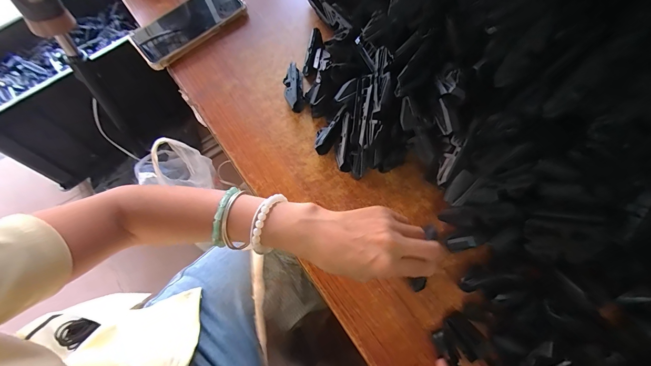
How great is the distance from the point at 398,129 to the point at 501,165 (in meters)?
0.106

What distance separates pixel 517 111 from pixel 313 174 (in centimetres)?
22.0

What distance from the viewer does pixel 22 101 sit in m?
0.751

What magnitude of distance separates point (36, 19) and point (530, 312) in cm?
85.2

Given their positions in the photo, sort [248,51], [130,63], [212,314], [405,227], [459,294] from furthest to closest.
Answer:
1. [130,63]
2. [248,51]
3. [212,314]
4. [459,294]
5. [405,227]

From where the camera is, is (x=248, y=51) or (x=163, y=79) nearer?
(x=248, y=51)

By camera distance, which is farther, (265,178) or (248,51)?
(248,51)

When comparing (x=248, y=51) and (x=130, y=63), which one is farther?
(x=130, y=63)

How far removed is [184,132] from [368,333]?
0.972 meters

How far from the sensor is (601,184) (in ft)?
0.951

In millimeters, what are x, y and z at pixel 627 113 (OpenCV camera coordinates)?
(267, -62, 275)

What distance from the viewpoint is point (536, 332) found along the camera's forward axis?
286 mm

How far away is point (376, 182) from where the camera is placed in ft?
1.226

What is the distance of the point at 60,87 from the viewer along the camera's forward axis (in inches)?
29.97

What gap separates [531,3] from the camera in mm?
281

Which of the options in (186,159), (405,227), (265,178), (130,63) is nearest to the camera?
(405,227)

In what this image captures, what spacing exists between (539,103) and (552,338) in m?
0.214

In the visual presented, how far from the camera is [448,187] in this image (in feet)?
0.981

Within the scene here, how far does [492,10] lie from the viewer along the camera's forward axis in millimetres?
291

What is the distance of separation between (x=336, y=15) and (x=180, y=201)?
0.318m

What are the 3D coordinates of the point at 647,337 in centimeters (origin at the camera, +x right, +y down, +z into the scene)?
(29.0, 13.9, 28.0)

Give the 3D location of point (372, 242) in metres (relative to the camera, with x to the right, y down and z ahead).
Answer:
(0.040, 0.052, 0.269)

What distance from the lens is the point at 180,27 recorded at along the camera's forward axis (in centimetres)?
48.6
